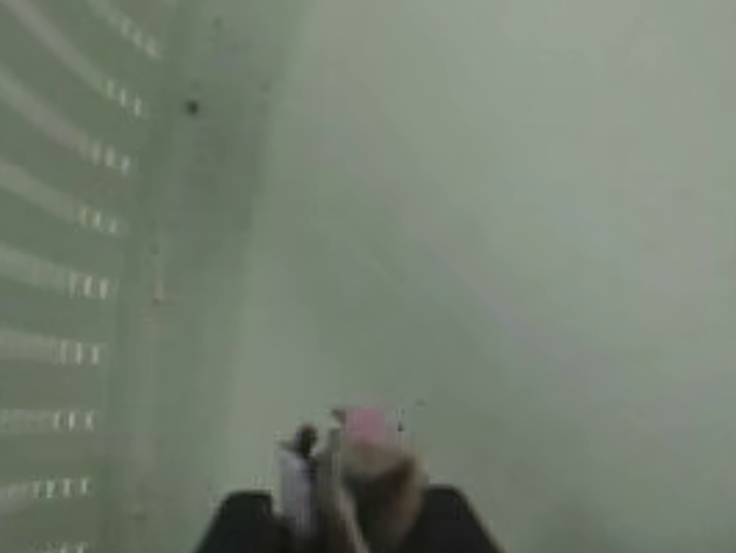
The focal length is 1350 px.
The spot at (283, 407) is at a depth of 230 millimeters.
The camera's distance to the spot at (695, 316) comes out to 235 millimeters.
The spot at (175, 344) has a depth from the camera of 230 millimeters.
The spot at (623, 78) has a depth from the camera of 240 millimeters.
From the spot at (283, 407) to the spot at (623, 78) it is 83 millimeters.
